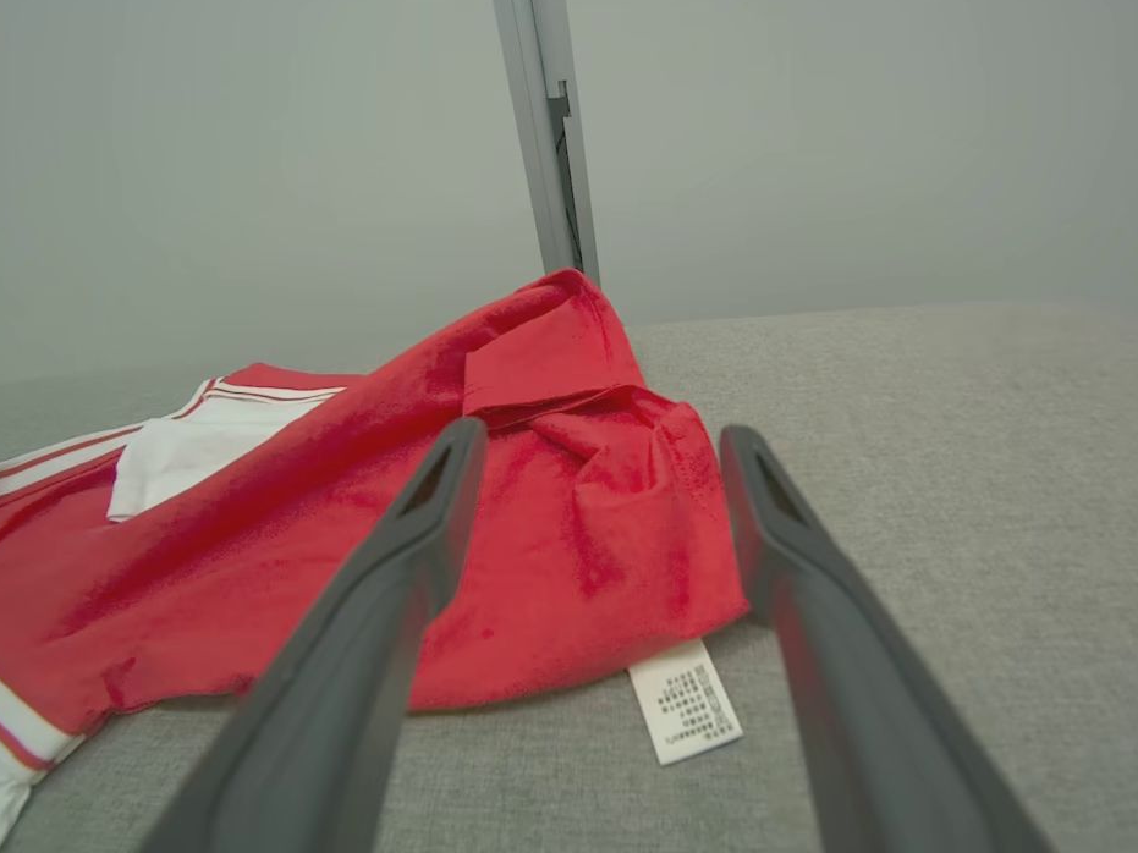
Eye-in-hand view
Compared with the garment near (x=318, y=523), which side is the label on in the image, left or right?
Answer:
right
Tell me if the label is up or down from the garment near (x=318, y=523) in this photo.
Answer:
down
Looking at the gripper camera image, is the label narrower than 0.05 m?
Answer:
yes
